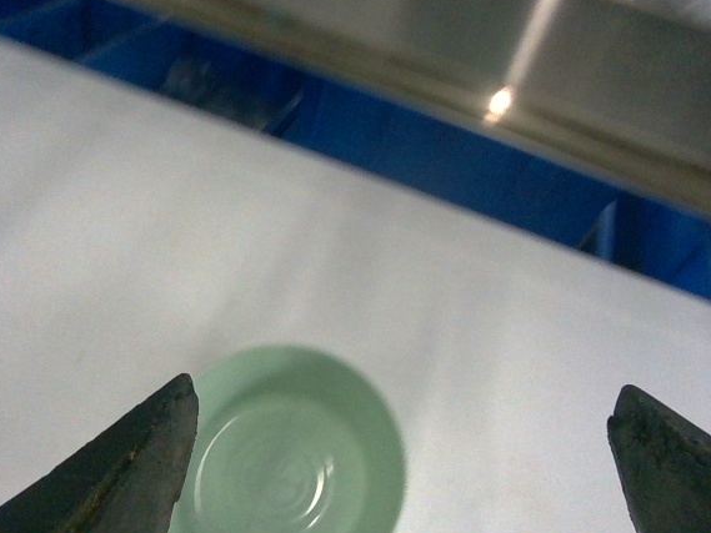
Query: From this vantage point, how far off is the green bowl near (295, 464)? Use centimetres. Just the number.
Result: 27.8
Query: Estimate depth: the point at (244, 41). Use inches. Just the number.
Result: 14.3
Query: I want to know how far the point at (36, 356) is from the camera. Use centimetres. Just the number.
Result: 29.0
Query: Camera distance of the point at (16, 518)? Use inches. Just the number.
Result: 2.5
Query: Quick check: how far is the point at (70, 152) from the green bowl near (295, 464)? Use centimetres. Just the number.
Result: 29.1
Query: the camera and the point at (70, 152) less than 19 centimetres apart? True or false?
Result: False
